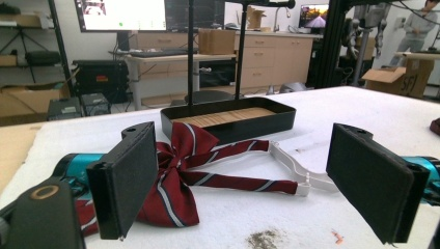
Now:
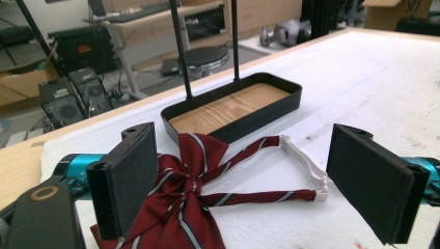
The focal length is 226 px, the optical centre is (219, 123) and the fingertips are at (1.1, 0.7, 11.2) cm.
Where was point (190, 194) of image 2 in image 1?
[173, 169]
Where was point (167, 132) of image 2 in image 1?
[164, 130]
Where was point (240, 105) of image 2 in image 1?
[236, 118]
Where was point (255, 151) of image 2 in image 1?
[244, 151]
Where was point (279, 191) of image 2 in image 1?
[261, 179]
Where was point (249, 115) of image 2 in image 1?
[242, 122]
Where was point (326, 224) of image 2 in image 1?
[304, 214]
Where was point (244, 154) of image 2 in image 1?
[232, 149]
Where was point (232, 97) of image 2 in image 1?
[230, 112]
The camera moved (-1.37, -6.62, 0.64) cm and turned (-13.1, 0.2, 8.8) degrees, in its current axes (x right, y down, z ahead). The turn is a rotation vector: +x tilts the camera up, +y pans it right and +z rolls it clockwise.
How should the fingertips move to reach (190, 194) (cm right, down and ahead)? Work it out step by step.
In image 1: (173, 169)
Lens distortion: small
Corrected for the turn = (173, 169) rotated by (13.1, -0.2, -8.8) degrees = (177, 123)
Parallax in y = 123 - 194 = -71 px
Pixels from centre = 123 - 123 = 0 px
Depth = (focal length · move down - pixels from centre · move ahead) / parallax = (226 · (-6.62) - 0 · 0.64) / (-71) = (-1496.12 - 0) / (-71) = -1496.12 / (-71) = 21.1 cm
Right of the camera = (x - centre x) · depth / focal length = (190 - 219) · 21.1 / 226 = -2.7 cm
Down from the camera = (y - centre y) · depth / focal length = (194 - 123) · 21.1 / 226 = 6.6 cm
From the fingertips = (right, down, depth) - fingertips = (-2.7, 6.6, 21.1) - (1.1, 0.7, 11.2) = (-3.8, 5.9, 9.9) cm
Is that point where the fingertips would close? no
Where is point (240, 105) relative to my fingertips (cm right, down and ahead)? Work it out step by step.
In image 1: (236, 118)
Lens distortion: small
Corrected for the turn = (236, 118) rotated by (13.1, -0.2, -8.8) degrees = (231, 63)
Parallax in y = 63 - 105 = -42 px
Pixels from centre = 63 - 123 = -60 px
Depth = (focal length · move down - pixels from centre · move ahead) / parallax = (226 · (-6.62) - (-60) · 0.64) / (-42) = (-1496.12 - (-38.4)) / (-42) = -1457.72 / (-42) = 34.7 cm
Right of the camera = (x - centre x) · depth / focal length = (240 - 219) · 34.7 / 226 = 3.2 cm
Down from the camera = (y - centre y) · depth / focal length = (105 - 123) · 34.7 / 226 = -2.8 cm
From the fingertips = (right, down, depth) - fingertips = (3.2, -2.8, 34.7) - (1.1, 0.7, 11.2) = (2.1, -3.5, 23.5) cm
Is that point where the fingertips would close? no
